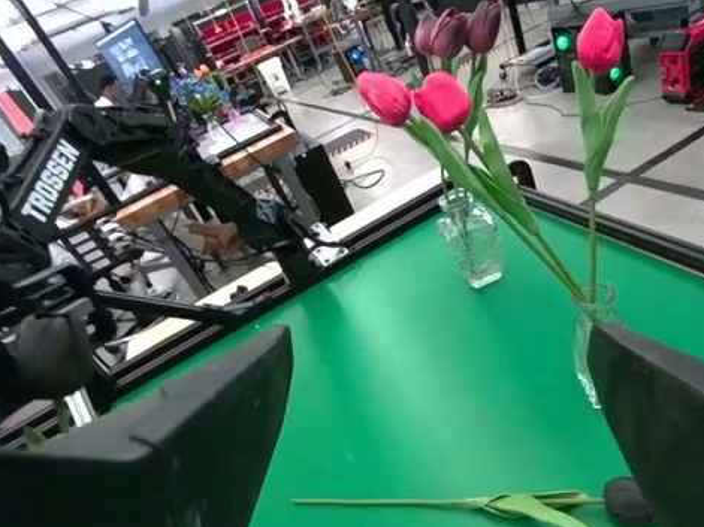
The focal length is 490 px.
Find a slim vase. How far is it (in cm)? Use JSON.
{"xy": [468, 227], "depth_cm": 63.6}
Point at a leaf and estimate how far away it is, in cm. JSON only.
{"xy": [520, 505], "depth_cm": 38.9}
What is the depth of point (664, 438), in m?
0.083
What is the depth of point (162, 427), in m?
0.061
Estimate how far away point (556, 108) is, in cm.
360.4
